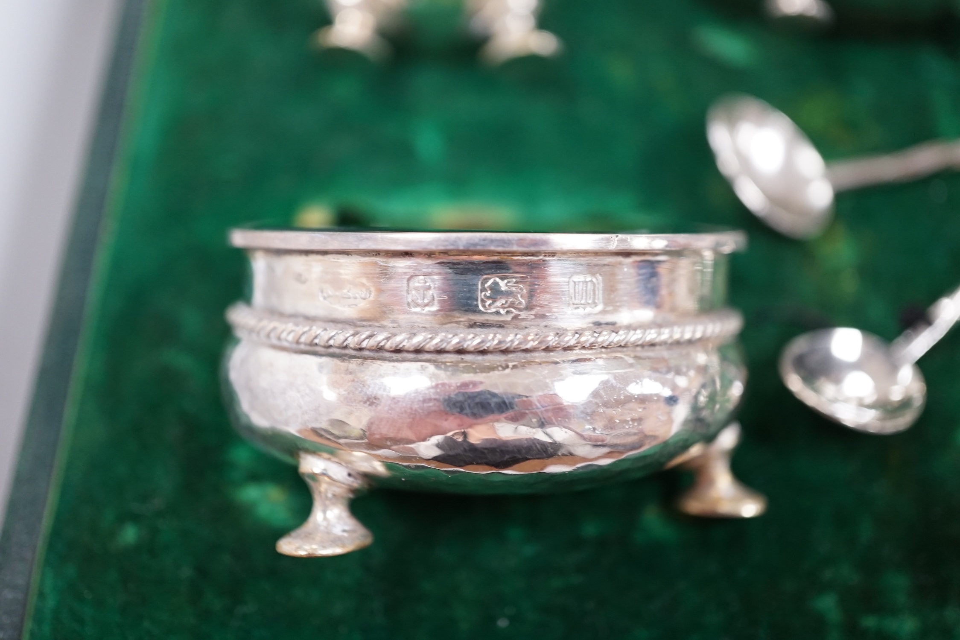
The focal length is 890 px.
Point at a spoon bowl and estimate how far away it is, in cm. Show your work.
Position in the image: (854, 380)
Edges: (783, 351), (922, 409)
Size in the image = √((922 - 783)² + (409 - 351)²) = 151 px
Physical size ≈ 2.1 cm
Distance from the camera = focal length × physical size / size in the image = 890 × 2.1 / 151 = 12.4 cm
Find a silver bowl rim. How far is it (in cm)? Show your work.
Position in the image: (475, 240)
Edges: (229, 240), (744, 244)
Size in the image = √((744 - 229)² + (244 - 240)²) = 515 px
Physical size ≈ 5.3 cm
Distance from the camera = focal length × physical size / size in the image = 890 × 5.3 / 515 = 9.2 cm
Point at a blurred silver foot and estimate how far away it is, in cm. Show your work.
Position in the image: (326, 512)
Edges: (322, 556), (332, 460)
Size in the image = √((332 - 322)² + (556 - 460)²) = 97 px
Physical size ≈ 1.1 cm
Distance from the camera = focal length × physical size / size in the image = 890 × 1.1 / 97 = 10.1 cm
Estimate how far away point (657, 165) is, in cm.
13.7
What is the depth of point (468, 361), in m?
0.092
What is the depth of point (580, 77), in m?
0.139
